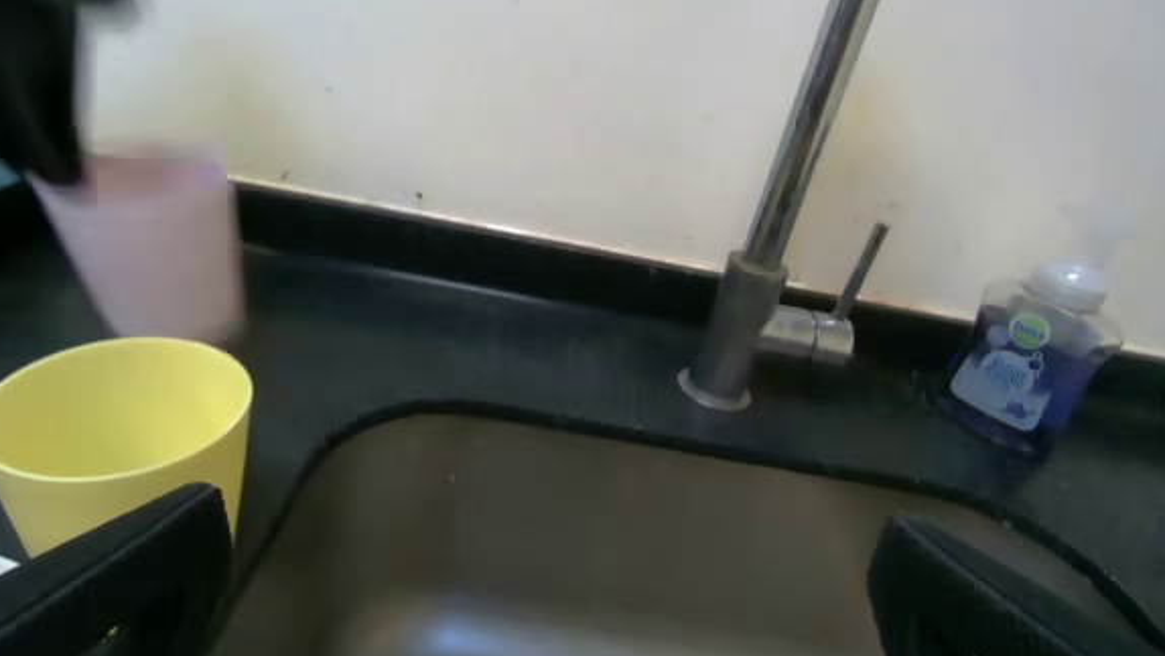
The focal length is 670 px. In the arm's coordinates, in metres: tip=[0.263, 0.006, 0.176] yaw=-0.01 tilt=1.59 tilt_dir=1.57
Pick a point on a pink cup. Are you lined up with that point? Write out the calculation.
Pink cup: at (159, 238)
Going straight down, the gripper lands: below the picture
Error right in the picture ≈ -0.187 m
Error up in the picture ≈ 0.223 m
Picture right, in the arm's axes = (cos(yaw), sin(yaw)) = (cos(-0.01), sin(-0.01)) = (1.000, -0.010)
Picture up, in the arm's axes = (-sin(yaw), cos(yaw)) = (0.010, 1.000)
Move = error right * picture right + error up * picture up = -0.187 * (1.000, -0.010) + 0.223 * (0.010, 1.000) = (-0.185, 0.225) m
Goal = tip + move = (0.263, 0.006) + (-0.185, 0.225) = (0.078, 0.231) m
Length of the move = sqrt((-0.185)^2 + 0.225^2) = 0.291 m
Lined up (within 0.02 m)? 0.291 >= 0.02, so no
